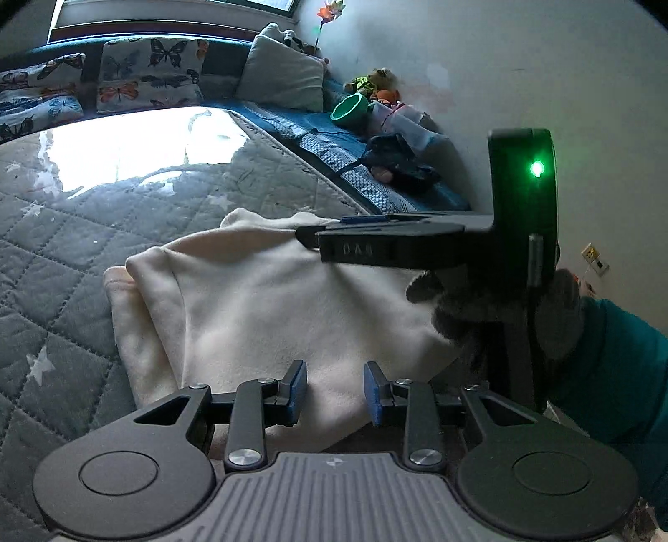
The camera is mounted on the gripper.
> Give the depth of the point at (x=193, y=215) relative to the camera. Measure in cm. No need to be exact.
about 25 centimetres
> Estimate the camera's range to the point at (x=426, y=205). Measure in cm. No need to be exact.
about 136 centimetres
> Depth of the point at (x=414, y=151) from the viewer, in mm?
about 1579 millimetres
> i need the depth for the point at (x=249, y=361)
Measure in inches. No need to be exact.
about 6 inches
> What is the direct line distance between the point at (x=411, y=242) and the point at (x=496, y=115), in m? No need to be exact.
about 1.82 metres
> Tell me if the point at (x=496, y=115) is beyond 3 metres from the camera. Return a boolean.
false
